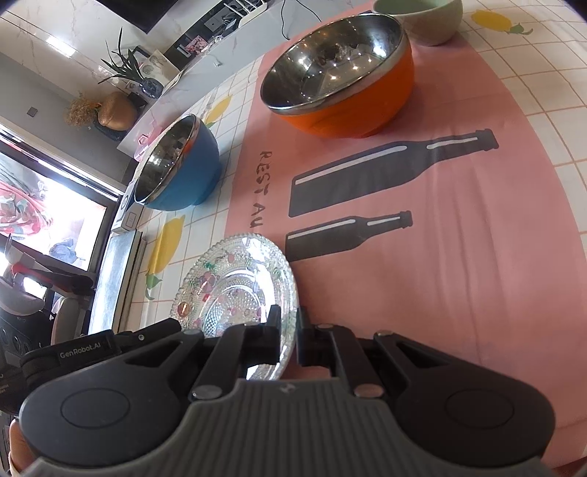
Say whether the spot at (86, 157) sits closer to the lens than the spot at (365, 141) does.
nope
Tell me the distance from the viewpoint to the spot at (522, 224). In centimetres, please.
11.7
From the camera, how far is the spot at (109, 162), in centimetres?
206.0
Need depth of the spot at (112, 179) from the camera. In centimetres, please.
210.7
